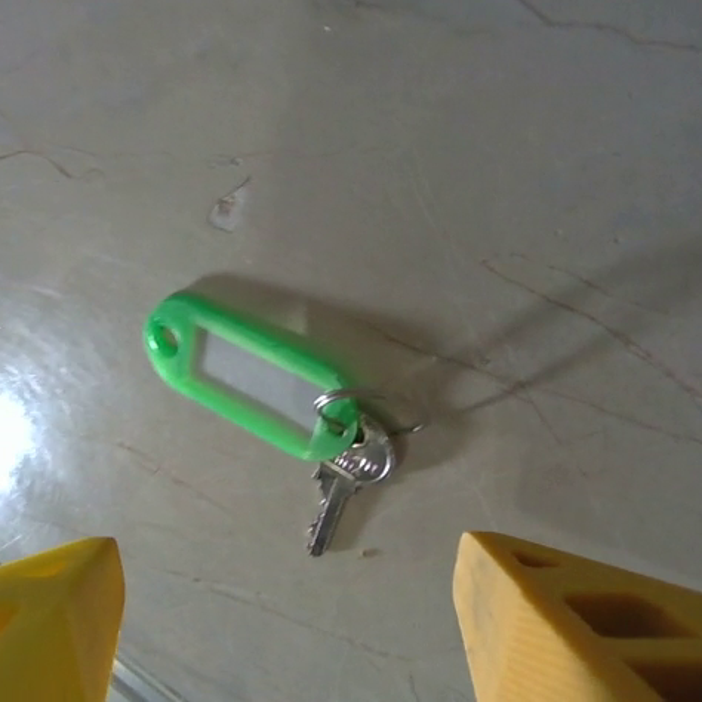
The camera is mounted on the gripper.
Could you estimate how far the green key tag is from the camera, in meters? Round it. ~0.11 m.
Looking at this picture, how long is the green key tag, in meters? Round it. ~0.05 m.
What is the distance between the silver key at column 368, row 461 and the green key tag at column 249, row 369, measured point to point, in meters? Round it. ~0.03 m.
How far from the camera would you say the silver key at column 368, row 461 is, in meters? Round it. ~0.11 m.
